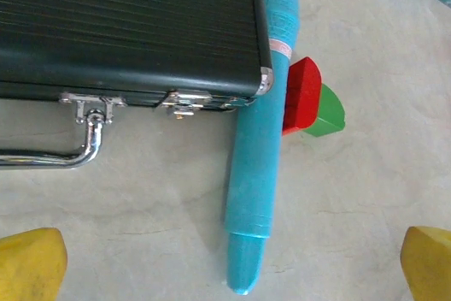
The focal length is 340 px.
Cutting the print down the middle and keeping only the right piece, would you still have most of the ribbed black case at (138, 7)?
no
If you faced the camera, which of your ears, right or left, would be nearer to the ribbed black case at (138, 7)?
right
